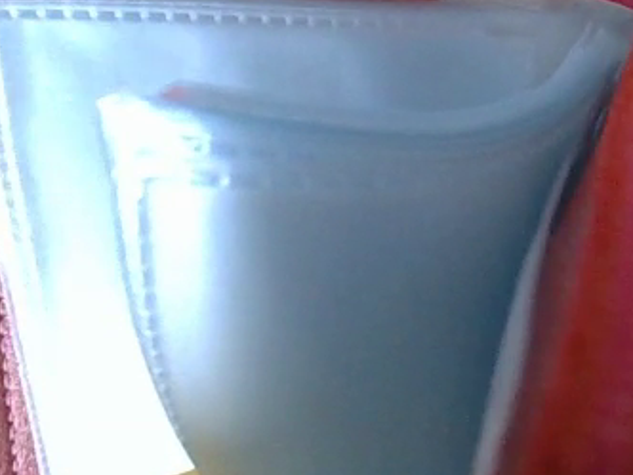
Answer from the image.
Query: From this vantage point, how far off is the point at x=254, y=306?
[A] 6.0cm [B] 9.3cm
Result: [A] 6.0cm
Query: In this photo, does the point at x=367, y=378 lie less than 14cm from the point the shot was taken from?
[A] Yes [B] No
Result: [A] Yes
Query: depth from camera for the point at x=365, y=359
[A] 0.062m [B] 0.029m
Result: [A] 0.062m
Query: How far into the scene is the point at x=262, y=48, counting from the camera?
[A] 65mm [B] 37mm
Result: [A] 65mm
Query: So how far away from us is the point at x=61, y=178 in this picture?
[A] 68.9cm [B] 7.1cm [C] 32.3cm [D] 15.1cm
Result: [B] 7.1cm
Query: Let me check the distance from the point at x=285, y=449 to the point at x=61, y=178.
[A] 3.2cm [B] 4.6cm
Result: [A] 3.2cm
